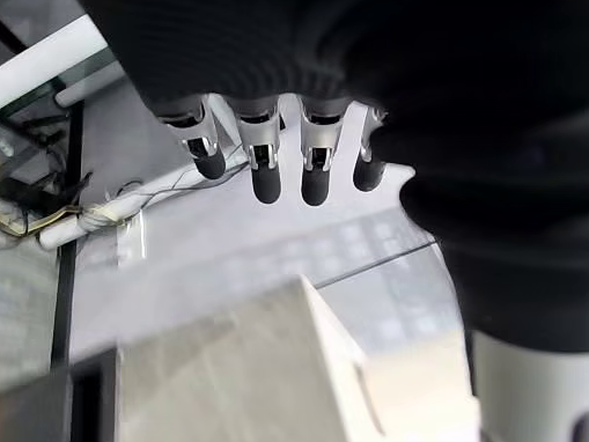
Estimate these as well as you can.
Query: Identify the one closer to the camera: the surface at (532, 157) or the surface at (108, 32).
Result: Measured from the camera, the closer of the surface at (532, 157) and the surface at (108, 32) is the surface at (532, 157).
Query: Tell me the distance between the camera and the surface at (102, 210).
Result: The z-distance from the camera to the surface at (102, 210) is 0.934 m.
Query: In this picture, how far from the camera is the surface at (284, 243)?
Result: The estimated depth of the surface at (284, 243) from the camera is 0.826 m.
Query: Does the gap between the lens and the surface at (35, 354) exceed 2 m?
Result: no
Query: How much farther from the camera is the surface at (19, 347) than the surface at (586, 399)?
Result: Compared with the surface at (586, 399), the surface at (19, 347) is farther from the lens by 0.722 m.
